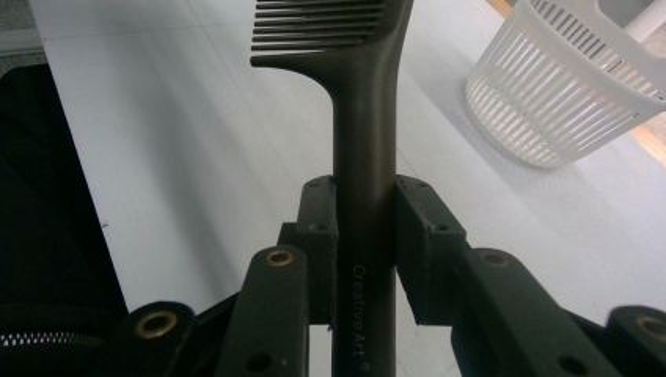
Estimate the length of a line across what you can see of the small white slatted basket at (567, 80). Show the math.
True size ≈ 13.0 cm
Opposite edges: (510, 152), (616, 26)
Size in pixels = √((616 − 510)² + (152 − 26)²) = 165 px
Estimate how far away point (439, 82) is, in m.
0.339
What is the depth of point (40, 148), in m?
0.253
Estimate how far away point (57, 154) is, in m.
0.250
